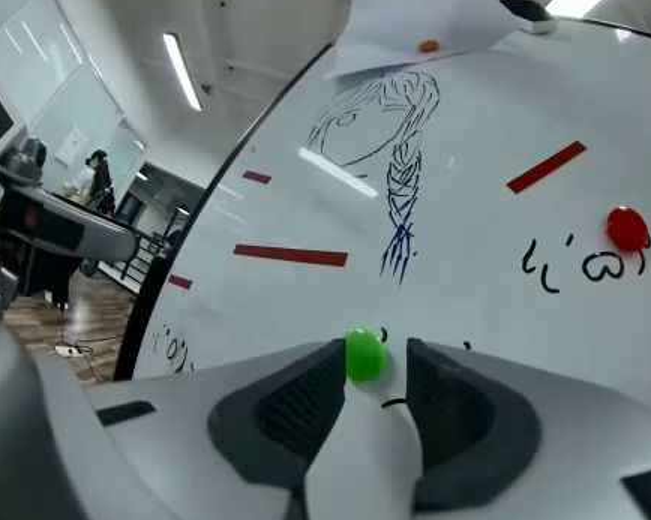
How far is pixel (515, 414) to the small round green magnet at (365, 354)? A rough figure will do.
0.09 m
Between pixel (224, 197) and the small round green magnet at (365, 354), what's closest to the camera?
the small round green magnet at (365, 354)
how much farther is pixel (273, 44) compared to pixel (581, 146)
A rough figure will do.
2.09 m
Work out which of pixel (399, 117) and pixel (515, 414) is closer to the camera.
pixel (515, 414)
is pixel (479, 162) further away than 0.072 m from cam
yes
